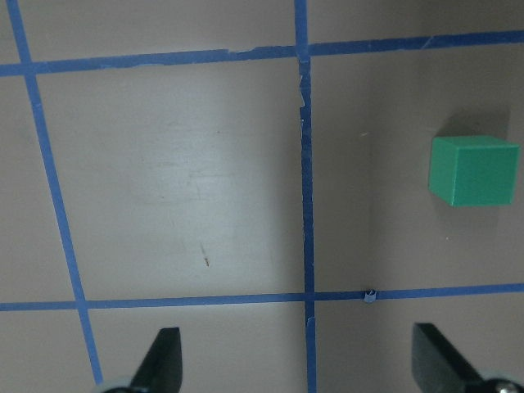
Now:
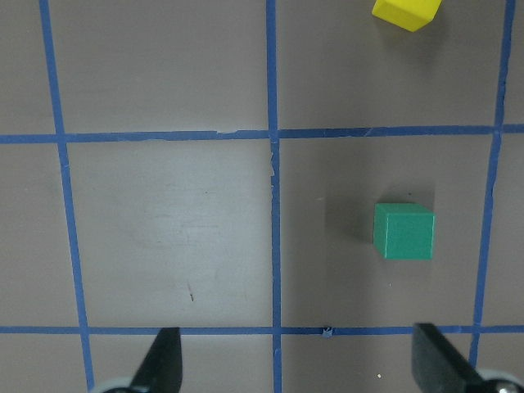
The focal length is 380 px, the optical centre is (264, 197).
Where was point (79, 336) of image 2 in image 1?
[76, 311]
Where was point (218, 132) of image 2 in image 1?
[230, 51]
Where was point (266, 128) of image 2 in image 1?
[293, 42]
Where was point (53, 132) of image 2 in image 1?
[17, 60]
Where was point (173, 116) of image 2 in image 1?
[171, 32]
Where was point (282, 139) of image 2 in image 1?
[314, 57]
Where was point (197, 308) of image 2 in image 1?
[214, 274]
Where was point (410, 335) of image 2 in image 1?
[469, 296]
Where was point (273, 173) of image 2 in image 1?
[302, 104]
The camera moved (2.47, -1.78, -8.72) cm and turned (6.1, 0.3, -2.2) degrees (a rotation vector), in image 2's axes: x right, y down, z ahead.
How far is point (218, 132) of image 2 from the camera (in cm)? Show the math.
Same point in image 1: (230, 51)
Lens distortion: small
Without the rotation = (230, 51) rotated by (-6.1, -0.3, 2.2) degrees = (234, 95)
Shift in y = 95 - 132 = -37 px
Pixels from centre = 95 - 197 = -102 px
Depth = (focal length × move down - pixels from centre × move ahead) / shift = (380 × (-1.78) - (-102) × (-8.72)) / (-37) = (-676.4 - 889.44) / (-37) = -1565.84 / (-37) = 42.3 cm
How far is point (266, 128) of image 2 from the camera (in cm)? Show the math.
Same point in image 1: (293, 42)
Lens distortion: small
Without the rotation = (293, 42) rotated by (-6.1, -0.3, 2.2) degrees = (295, 89)
Shift in y = 89 - 128 = -39 px
Pixels from centre = 89 - 197 = -108 px
Depth = (focal length × move down - pixels from centre × move ahead) / shift = (380 × (-1.78) - (-108) × (-8.72)) / (-39) = (-676.4 - 941.76) / (-39) = -1618.16 / (-39) = 41.5 cm
